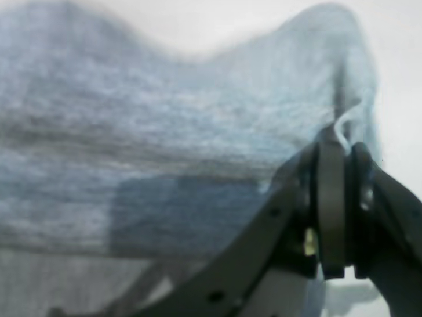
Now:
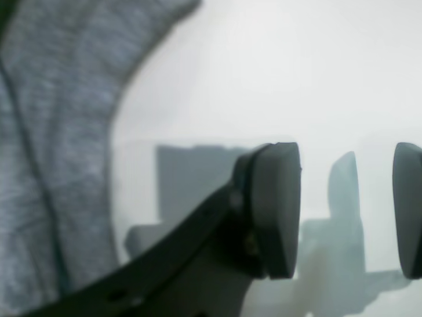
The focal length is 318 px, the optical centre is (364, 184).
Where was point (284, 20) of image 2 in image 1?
hidden
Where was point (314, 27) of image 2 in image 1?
hidden
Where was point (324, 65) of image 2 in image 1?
hidden
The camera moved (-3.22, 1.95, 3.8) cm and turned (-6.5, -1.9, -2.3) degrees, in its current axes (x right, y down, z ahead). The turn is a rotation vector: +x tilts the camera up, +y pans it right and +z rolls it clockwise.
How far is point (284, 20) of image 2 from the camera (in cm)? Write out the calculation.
In image 1: hidden, so can't triangulate
Estimated depth ≈ 13.1 cm
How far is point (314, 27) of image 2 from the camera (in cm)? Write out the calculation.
In image 1: hidden, so can't triangulate
Estimated depth ≈ 13.6 cm
